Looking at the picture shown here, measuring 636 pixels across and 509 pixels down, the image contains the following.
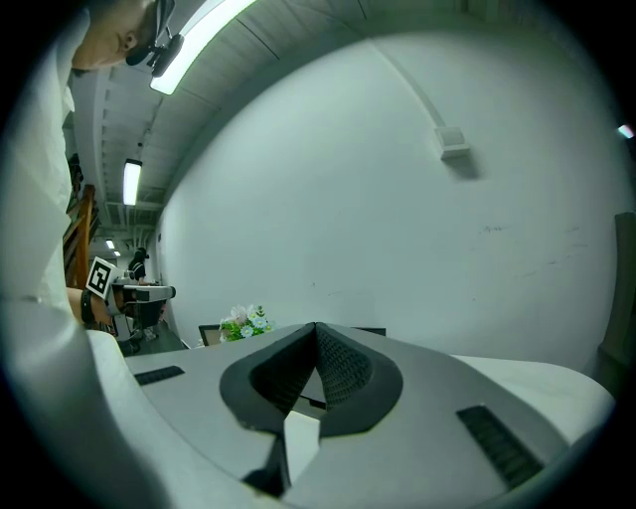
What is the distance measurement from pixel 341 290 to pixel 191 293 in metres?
1.389

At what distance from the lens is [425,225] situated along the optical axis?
0.360 m

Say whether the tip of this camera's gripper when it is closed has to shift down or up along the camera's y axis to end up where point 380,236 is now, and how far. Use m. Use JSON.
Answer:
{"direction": "up", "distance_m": 0.101}

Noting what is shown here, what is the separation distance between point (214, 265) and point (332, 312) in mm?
810

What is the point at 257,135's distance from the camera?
649 millimetres

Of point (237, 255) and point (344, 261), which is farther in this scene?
point (237, 255)

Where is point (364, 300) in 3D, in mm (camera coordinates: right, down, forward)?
(142, 151, 445)

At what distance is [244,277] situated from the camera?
2.301 feet

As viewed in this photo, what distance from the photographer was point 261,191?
63.0 cm

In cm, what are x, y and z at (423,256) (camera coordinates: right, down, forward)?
(29.0, 1.3, 36.5)

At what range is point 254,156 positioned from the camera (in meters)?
0.656

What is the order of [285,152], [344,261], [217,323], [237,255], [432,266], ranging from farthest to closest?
[217,323] → [237,255] → [285,152] → [344,261] → [432,266]

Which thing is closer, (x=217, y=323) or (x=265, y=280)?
(x=265, y=280)

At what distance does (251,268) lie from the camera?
2.213 ft

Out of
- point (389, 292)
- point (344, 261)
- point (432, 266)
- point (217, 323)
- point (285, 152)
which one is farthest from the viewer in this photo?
point (217, 323)

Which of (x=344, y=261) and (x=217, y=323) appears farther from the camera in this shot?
(x=217, y=323)

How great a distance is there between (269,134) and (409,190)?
68.4cm

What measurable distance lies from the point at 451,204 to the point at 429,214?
0.233 ft

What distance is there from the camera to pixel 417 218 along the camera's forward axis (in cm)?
36.9

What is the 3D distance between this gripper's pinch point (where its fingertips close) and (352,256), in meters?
0.373

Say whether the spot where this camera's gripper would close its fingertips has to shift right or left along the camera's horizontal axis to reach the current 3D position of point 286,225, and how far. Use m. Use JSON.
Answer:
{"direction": "left", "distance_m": 0.117}

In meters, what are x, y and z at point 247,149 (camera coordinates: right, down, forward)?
(-0.386, -0.561, 0.682)

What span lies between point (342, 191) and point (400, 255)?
0.889ft

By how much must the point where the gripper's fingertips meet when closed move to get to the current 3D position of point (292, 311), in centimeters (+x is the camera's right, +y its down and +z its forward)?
(-9.7, 18.4, 46.4)

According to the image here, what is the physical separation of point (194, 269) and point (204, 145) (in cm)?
110.3

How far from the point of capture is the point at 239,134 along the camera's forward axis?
2.377ft

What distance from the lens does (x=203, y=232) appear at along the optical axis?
918 millimetres
